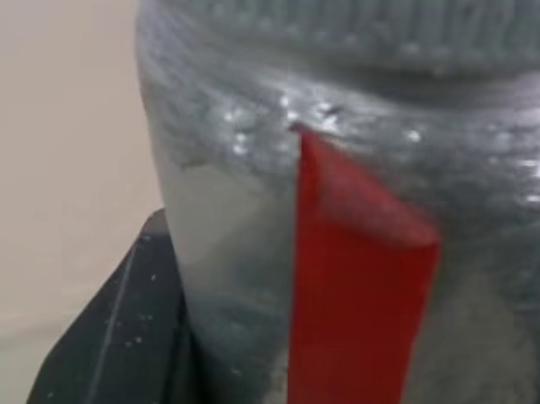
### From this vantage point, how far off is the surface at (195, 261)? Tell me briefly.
Maybe 0.062 m.

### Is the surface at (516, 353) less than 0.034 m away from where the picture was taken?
No.

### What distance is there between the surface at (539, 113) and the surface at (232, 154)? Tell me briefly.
Roughly 0.024 m.

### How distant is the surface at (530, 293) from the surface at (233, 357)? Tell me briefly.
Close to 0.027 m.

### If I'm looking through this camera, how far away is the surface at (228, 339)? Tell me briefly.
0.063 m, roughly.

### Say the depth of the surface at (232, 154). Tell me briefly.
Estimated at 0.057 m.

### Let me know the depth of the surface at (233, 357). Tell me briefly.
The camera is 0.064 m from the surface at (233, 357).

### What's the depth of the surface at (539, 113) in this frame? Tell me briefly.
Somewhere near 0.052 m.

